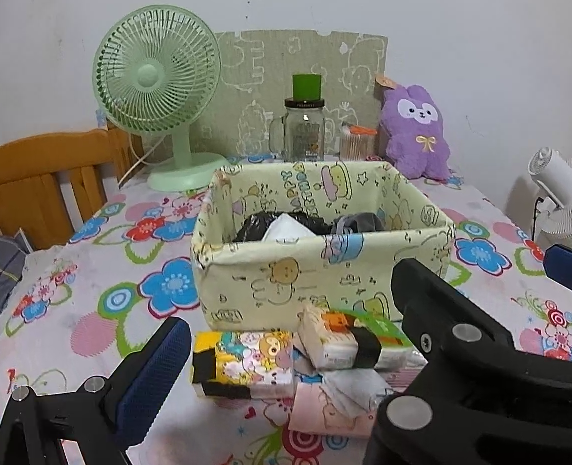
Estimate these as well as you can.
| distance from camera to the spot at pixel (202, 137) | 657 mm |
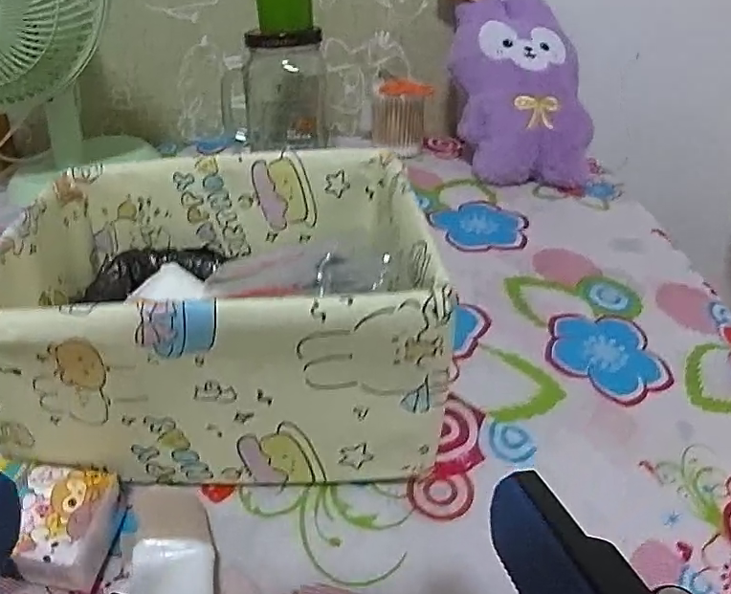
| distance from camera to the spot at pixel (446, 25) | 603 mm |
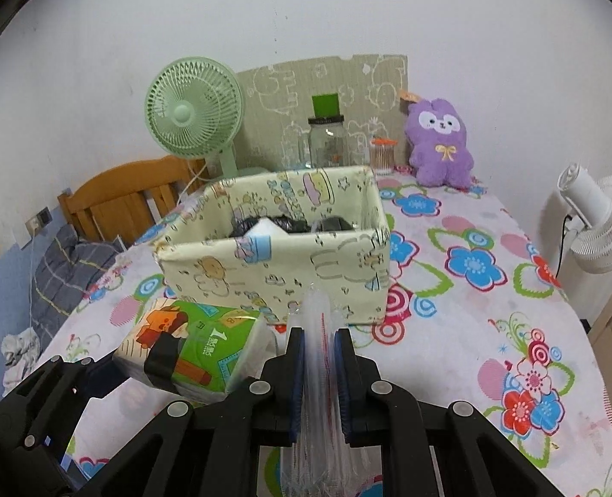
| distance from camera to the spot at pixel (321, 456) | 86 mm |
